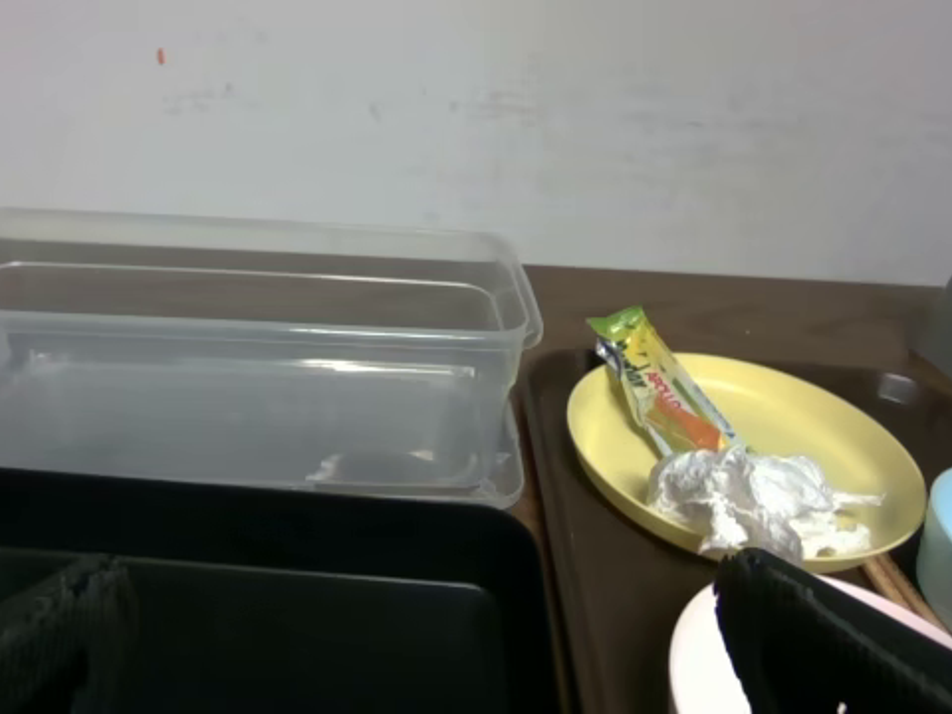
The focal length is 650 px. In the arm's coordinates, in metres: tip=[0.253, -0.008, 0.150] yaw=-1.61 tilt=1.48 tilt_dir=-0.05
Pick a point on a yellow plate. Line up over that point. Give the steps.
Yellow plate: pixel (788, 417)
Where the gripper would land: below the image
Gap right in the image ≈ 0.242 m
Gap up in the image ≈ 0.260 m
Image right, in the arm's axes = (cos(yaw), sin(yaw)) = (cos(-1.61), sin(-1.61)) = (-0.039, -0.999)
Image up, in the arm's axes = (-sin(yaw), cos(yaw)) = (0.999, -0.039)
Move = gap right · image right + gap up · image up = 0.242 · (-0.039, -0.999) + 0.260 · (0.999, -0.039) = (0.250, -0.252) m
Goal = tip + move = (0.253, -0.008) + (0.250, -0.252) = (0.503, -0.260) m
Distance to move = √(0.250² + (-0.252)²) = 0.355 m
Lined up before the move (within 0.02 m)? 0.355 ≥ 0.02, so no
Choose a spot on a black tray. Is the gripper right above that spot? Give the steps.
Black tray: pixel (334, 603)
Where the gripper would land: below the image
Gap right in the image ≈ -0.024 m
Gap up in the image ≈ 0.120 m
Image right, in the arm's axes = (cos(yaw), sin(yaw)) = (cos(-1.61), sin(-1.61)) = (-0.039, -0.999)
Image up, in the arm's axes = (-sin(yaw), cos(yaw)) = (0.999, -0.039)
Move = gap right · image right + gap up · image up = -0.024 · (-0.039, -0.999) + 0.120 · (0.999, -0.039) = (0.121, 0.019) m
Goal = tip + move = (0.253, -0.008) + (0.121, 0.019) = (0.374, 0.011) m
Distance to move = √(0.121² + 0.019²) = 0.122 m
Lined up (within 0.02 m)? 0.122 ≥ 0.02, so no
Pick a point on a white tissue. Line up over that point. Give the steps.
White tissue: pixel (758, 498)
Where the gripper would land: below the image
Gap right in the image ≈ 0.157 m
Gap up in the image ≈ 0.144 m
Image right, in the arm's axes = (cos(yaw), sin(yaw)) = (cos(-1.61), sin(-1.61)) = (-0.039, -0.999)
Image up, in the arm's axes = (-sin(yaw), cos(yaw)) = (0.999, -0.039)
Move = gap right · image right + gap up · image up = 0.157 · (-0.039, -0.999) + 0.144 · (0.999, -0.039) = (0.138, -0.162) m
Goal = tip + move = (0.253, -0.008) + (0.138, -0.162) = (0.391, -0.170) m
Distance to move = √(0.138² + (-0.162)²) = 0.213 m
Lined up before the move (within 0.02 m)? 0.213 ≥ 0.02, so no
